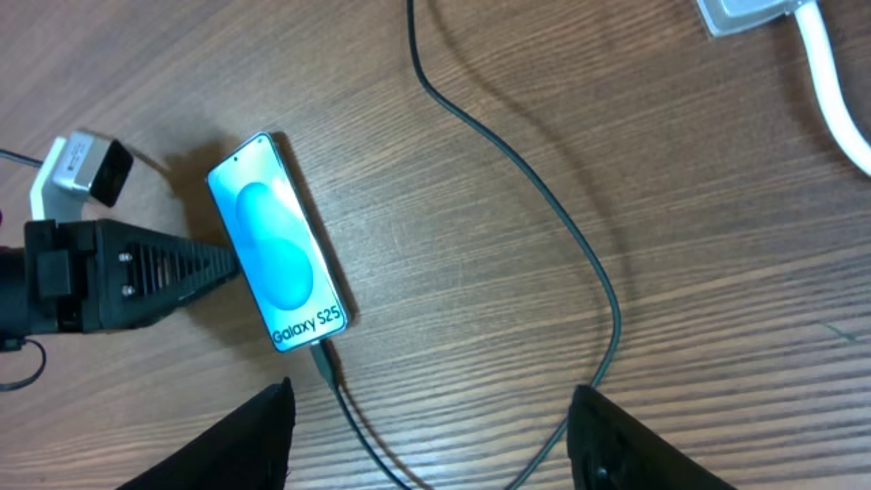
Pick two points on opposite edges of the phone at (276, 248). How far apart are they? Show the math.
Physical span ≈ 14.4 cm
Edge pixels: (235, 150), (315, 339)
Apparent span = sqrt((315 - 235)^2 + (339 - 150)^2) = 205 px
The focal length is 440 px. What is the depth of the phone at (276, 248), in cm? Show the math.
Depth = focal length * physical span / apparent span = 440 * 14.4 / 205 = 30.9 cm
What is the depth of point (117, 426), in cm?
40.3
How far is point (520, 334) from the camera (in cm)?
25.9
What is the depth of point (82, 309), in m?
0.256
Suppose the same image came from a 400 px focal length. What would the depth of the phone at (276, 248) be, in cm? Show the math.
Depth = focal length * physical span / apparent span = 400 * 14.4 / 205 = 28.1 cm
